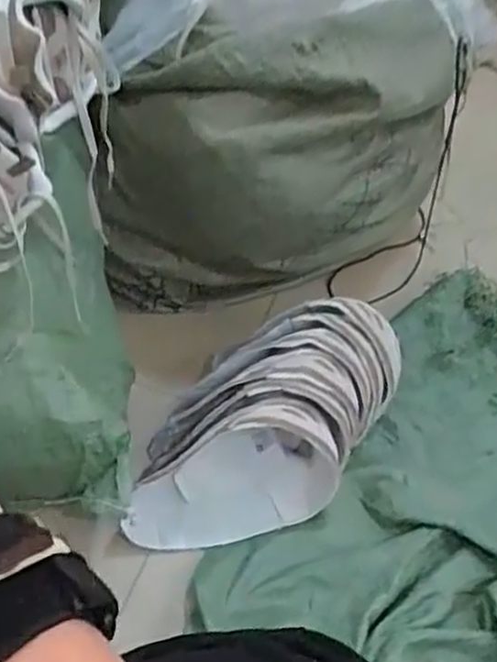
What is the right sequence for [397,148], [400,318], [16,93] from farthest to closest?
[400,318]
[397,148]
[16,93]

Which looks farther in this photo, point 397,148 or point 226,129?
point 397,148

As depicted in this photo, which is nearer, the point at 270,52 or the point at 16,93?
the point at 16,93

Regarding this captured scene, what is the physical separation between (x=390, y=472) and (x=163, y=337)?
1.158ft

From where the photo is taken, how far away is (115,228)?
92.6 cm

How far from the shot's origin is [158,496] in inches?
31.60

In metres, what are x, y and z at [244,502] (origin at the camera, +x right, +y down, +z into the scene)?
(-0.005, 0.195, 0.813)

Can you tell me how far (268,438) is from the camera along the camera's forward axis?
32.56 inches

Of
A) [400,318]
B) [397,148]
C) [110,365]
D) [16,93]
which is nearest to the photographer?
[16,93]

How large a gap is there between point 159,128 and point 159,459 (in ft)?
1.190

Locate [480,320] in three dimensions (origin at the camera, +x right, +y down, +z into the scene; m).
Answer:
(0.312, -0.013, 1.002)

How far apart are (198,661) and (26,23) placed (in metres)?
0.491

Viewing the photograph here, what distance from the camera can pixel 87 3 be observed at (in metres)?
0.625

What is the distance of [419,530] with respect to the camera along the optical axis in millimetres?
791

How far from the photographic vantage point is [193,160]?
31.77 inches

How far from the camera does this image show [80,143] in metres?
0.672

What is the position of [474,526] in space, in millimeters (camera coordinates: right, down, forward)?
(249, 217, 812)

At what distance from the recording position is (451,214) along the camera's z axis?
1124mm

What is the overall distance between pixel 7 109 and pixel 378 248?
0.653 meters

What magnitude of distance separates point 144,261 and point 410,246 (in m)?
0.410

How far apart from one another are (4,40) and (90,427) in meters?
0.330

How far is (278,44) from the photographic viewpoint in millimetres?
752
